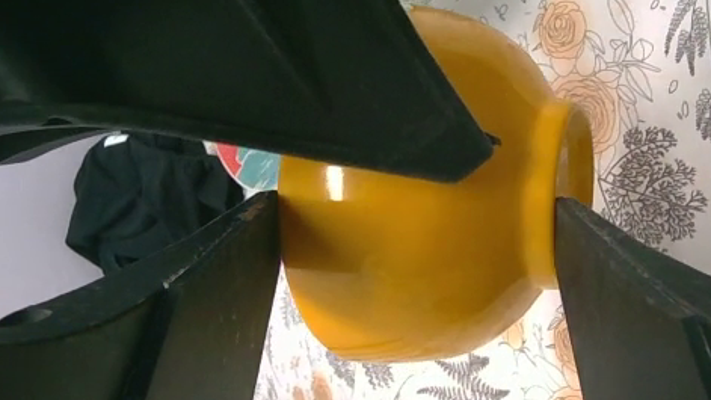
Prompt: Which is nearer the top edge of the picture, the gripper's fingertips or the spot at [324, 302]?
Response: the gripper's fingertips

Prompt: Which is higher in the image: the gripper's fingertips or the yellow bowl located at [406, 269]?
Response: the gripper's fingertips

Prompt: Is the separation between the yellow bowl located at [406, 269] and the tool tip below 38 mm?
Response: yep

